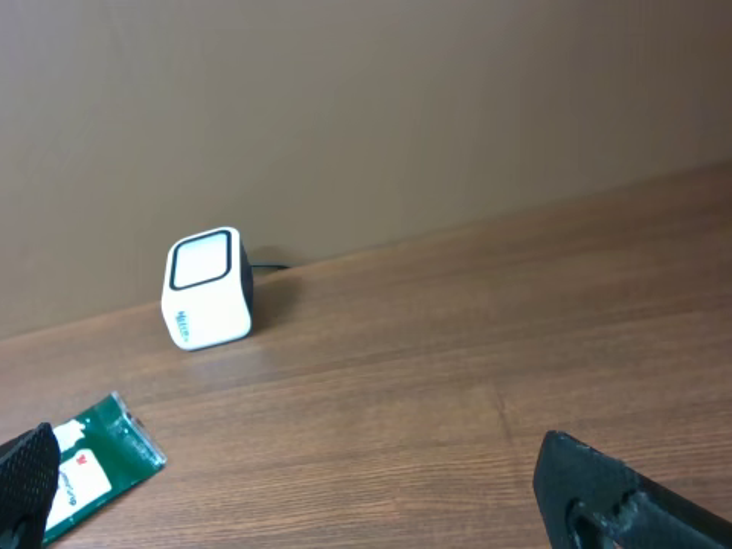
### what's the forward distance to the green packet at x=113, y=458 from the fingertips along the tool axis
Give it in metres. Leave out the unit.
0.227

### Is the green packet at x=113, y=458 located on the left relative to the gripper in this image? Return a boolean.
True

